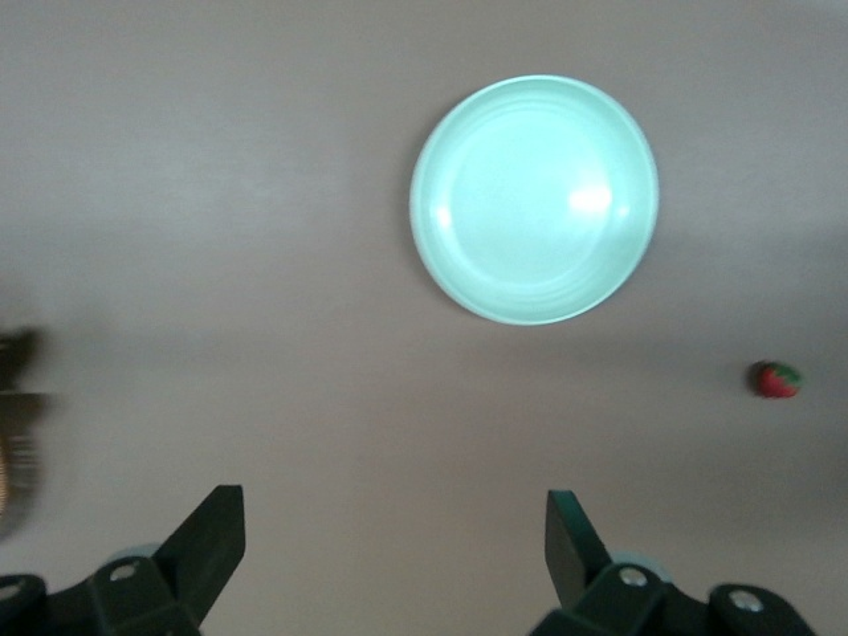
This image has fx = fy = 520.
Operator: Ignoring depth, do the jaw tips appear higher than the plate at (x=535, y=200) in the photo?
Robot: No.
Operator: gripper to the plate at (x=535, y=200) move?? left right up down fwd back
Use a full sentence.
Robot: The displacement from the fingertips to the plate at (x=535, y=200) in the end-effector frame is 10.2 cm to the right, 14.3 cm up and 28.7 cm forward.
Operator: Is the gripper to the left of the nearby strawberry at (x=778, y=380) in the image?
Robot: Yes
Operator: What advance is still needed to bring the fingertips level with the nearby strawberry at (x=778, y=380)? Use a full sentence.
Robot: Counting only the direction the gripper points, the nearby strawberry at (x=778, y=380) is ahead of the jaw tips by 28.9 cm.
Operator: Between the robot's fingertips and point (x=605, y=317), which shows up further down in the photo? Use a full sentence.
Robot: The robot's fingertips are further down in the photo.
